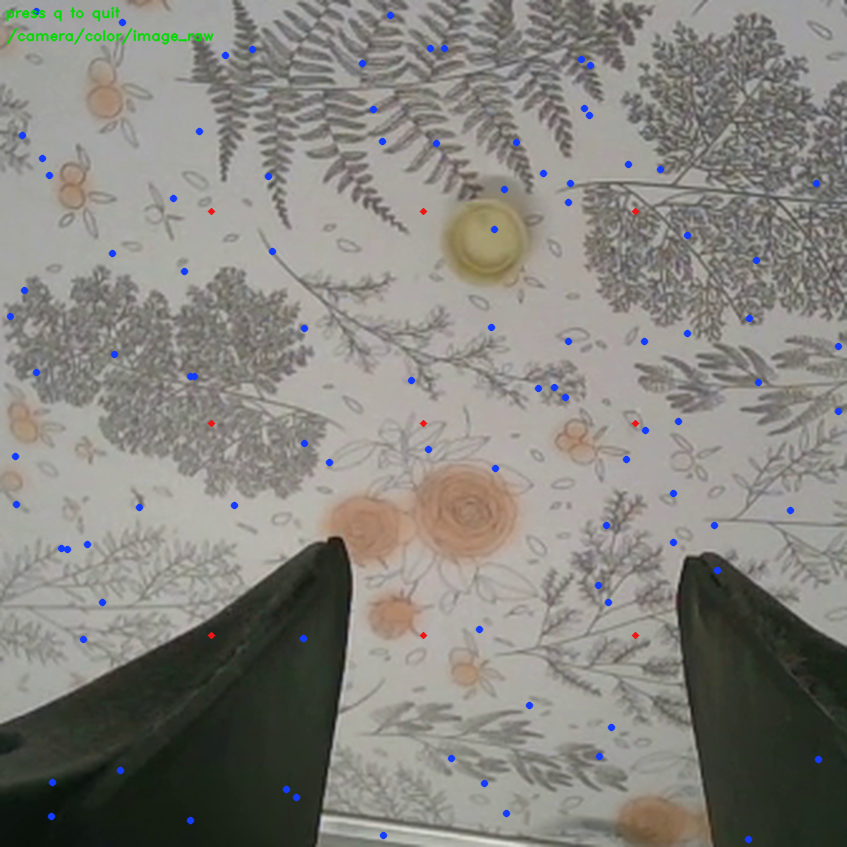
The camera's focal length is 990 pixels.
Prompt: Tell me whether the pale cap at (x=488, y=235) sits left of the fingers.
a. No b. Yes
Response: b.

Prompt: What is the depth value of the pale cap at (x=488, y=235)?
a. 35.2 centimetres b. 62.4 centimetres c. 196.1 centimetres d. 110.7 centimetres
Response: a.

